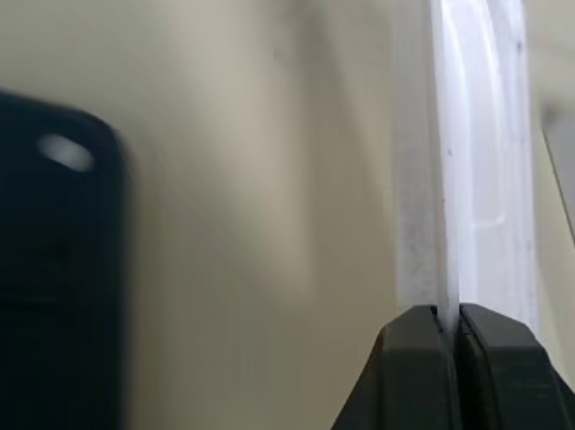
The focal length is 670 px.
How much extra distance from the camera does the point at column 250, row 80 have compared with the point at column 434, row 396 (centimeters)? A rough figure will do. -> 13 centimetres
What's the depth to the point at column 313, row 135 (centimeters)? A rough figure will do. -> 20 centimetres
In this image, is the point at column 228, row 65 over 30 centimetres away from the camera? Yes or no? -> no
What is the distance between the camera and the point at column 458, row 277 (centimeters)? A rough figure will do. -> 9 centimetres
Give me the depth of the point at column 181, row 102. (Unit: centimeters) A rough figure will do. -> 19 centimetres
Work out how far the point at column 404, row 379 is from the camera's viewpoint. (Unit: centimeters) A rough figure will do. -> 7 centimetres
